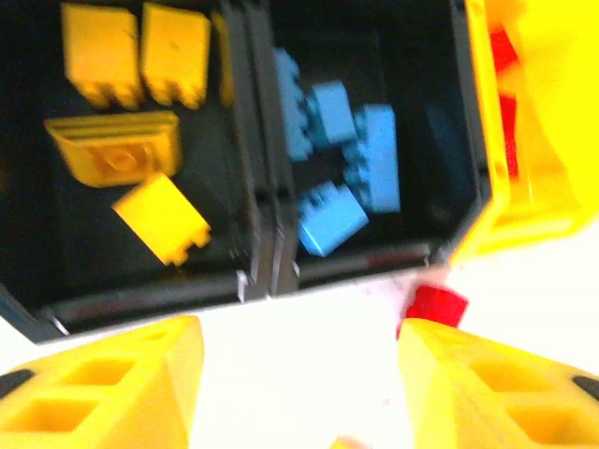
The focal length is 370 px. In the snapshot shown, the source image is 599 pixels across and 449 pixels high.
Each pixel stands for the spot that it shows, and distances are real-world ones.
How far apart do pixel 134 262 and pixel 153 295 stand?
0.043 meters

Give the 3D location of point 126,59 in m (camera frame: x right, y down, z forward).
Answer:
(-0.090, -0.086, 0.191)

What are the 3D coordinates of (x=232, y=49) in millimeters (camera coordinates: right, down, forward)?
(-29, -77, 162)

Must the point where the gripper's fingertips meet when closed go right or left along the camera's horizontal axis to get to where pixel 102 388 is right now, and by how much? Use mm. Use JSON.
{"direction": "left", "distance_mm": 33}

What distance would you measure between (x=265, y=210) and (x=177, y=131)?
101 millimetres

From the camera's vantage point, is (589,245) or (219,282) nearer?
(219,282)

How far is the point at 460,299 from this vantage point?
24.4cm

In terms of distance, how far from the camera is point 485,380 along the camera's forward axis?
71mm

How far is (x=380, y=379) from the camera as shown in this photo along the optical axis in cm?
26.3

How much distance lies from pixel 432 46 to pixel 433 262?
0.131 meters

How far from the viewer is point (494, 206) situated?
7.87 inches

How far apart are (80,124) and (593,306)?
41.2cm

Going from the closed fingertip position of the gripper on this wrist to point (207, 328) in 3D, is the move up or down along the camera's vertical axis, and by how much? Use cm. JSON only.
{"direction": "down", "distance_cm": 3.8}

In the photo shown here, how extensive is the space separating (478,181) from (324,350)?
0.483ft

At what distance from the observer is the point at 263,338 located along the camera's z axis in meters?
0.242

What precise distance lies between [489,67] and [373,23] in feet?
0.295

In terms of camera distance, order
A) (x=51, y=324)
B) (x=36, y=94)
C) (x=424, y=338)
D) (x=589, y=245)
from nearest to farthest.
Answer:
(x=424, y=338) < (x=51, y=324) < (x=36, y=94) < (x=589, y=245)

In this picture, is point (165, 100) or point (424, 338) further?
point (165, 100)

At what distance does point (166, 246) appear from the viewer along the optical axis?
0.195 metres

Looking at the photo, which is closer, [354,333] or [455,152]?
[455,152]

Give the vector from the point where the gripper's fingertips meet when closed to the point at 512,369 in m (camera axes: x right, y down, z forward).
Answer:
(0.040, -0.002, -0.026)

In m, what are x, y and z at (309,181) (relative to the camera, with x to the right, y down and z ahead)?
(0.007, -0.028, 0.249)

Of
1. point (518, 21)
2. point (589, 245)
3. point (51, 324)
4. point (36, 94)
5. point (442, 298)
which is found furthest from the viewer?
point (589, 245)

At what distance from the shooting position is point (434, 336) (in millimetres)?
79

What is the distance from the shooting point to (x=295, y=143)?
0.214 m

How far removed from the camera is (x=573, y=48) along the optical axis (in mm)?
252

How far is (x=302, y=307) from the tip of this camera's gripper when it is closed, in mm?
156
